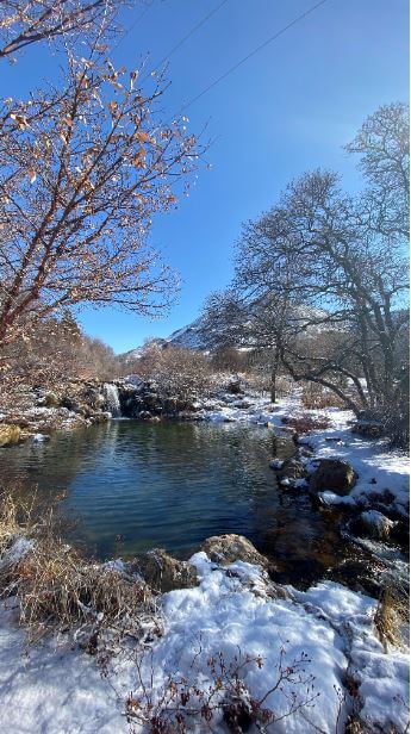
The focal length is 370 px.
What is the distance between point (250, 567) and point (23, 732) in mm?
3212

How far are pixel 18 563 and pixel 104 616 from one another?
1313mm

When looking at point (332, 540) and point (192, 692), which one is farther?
point (332, 540)

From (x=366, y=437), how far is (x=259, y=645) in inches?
450

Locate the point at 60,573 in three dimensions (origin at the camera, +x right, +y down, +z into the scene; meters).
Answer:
(-1.57, 2.23, 3.97)

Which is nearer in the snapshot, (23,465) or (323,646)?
(323,646)

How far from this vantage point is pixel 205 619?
391 centimetres

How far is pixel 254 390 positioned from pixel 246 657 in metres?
38.8

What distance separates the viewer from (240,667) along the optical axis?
10.5 ft

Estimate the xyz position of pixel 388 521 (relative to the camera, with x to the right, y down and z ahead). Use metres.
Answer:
(3.86, 3.25, 7.74)

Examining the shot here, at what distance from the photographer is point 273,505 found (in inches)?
378

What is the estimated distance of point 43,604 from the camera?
148 inches

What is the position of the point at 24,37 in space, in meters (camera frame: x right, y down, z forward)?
(-1.51, -2.74, 3.07)

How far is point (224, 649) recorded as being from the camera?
3.44 meters

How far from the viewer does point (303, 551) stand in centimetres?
694

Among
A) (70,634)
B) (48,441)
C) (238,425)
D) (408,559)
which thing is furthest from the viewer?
(238,425)

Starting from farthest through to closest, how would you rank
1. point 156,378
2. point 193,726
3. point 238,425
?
point 156,378, point 238,425, point 193,726

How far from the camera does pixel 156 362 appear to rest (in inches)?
1763

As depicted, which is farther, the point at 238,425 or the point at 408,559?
the point at 238,425

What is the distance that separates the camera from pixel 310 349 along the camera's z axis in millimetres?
15742

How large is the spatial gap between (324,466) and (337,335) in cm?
702

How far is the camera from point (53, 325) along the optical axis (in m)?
4.89

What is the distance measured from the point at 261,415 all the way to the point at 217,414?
161 inches
